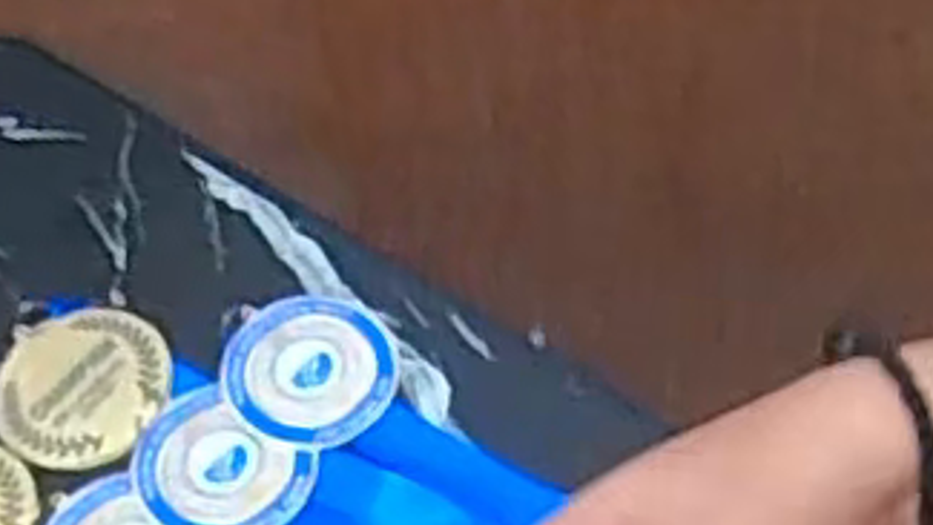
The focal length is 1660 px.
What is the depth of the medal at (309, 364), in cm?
70.6
